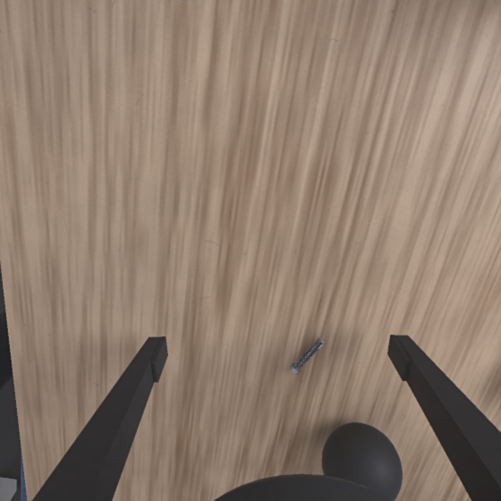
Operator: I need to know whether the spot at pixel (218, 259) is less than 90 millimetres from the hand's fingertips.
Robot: Yes.
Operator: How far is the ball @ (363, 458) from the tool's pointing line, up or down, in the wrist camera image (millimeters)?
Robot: 58 down
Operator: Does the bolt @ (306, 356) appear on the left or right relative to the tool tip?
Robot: right
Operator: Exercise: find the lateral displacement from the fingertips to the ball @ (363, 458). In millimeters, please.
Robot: 45 right
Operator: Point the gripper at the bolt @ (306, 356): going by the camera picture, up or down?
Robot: down
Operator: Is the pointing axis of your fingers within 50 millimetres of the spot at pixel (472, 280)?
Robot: No.
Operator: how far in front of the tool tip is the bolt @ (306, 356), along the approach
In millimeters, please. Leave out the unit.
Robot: 12
